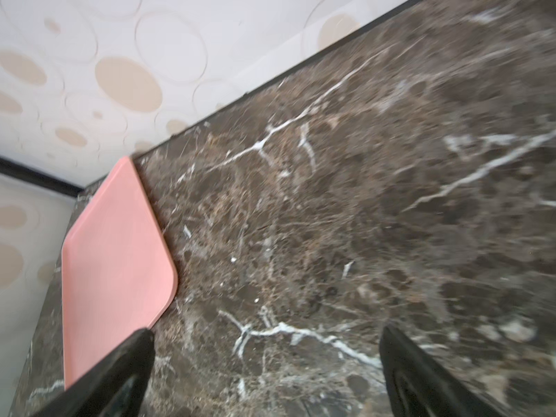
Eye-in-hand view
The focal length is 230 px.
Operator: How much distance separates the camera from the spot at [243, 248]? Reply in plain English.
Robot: The spot at [243, 248] sits about 10.9in away.
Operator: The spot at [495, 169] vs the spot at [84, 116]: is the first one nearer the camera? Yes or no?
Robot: yes
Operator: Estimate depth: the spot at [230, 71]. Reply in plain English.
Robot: Its depth is about 14.9in.
